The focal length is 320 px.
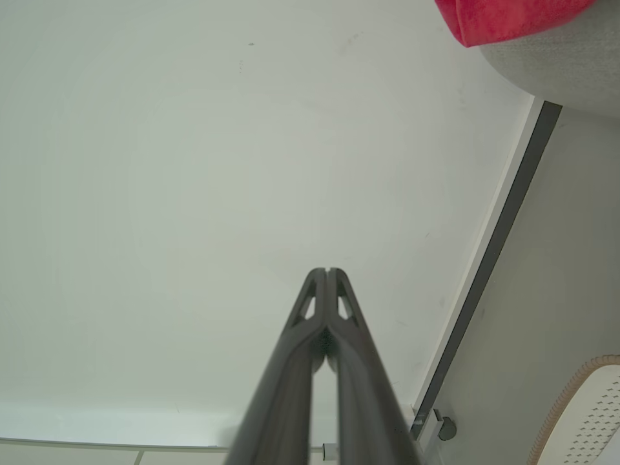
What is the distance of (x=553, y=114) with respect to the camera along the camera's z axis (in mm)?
585

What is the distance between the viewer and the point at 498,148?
0.627 meters

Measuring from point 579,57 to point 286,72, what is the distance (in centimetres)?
45.6

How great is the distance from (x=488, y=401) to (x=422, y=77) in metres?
0.762

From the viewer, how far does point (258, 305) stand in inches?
32.13

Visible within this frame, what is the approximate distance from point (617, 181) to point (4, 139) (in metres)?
1.090

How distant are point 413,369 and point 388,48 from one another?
847mm

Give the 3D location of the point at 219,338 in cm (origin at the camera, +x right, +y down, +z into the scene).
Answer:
(-25.1, 29.5, 86.7)

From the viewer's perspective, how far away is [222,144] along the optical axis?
63.4 centimetres

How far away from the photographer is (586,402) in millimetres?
359

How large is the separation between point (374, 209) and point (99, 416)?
111.3 centimetres

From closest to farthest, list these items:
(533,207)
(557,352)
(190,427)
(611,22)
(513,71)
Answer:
1. (611,22)
2. (513,71)
3. (557,352)
4. (533,207)
5. (190,427)

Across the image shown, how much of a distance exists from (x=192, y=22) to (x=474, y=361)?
38.49 inches

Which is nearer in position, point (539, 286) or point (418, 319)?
point (539, 286)

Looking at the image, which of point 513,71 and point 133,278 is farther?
point 133,278

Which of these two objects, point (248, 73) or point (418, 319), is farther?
point (418, 319)

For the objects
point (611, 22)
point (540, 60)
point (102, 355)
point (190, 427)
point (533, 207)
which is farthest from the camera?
point (190, 427)

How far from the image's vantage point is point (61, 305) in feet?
2.642

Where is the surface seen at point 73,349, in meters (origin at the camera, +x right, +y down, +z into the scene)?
(-0.658, 0.325, 0.877)

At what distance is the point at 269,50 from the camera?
562 mm

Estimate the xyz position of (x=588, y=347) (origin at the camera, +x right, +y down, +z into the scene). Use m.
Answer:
(0.480, 0.198, 0.489)

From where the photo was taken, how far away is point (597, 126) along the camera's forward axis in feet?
1.706

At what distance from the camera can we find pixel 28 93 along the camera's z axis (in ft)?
1.934
